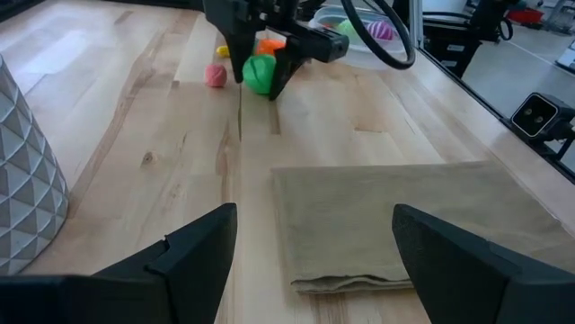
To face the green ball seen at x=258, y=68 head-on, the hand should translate 49 mm to the left and 44 mm up.
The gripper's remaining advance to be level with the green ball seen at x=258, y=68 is 266 mm.
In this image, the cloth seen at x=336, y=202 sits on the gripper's right.
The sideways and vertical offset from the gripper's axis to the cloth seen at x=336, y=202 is 29 mm to the right and 59 mm down.
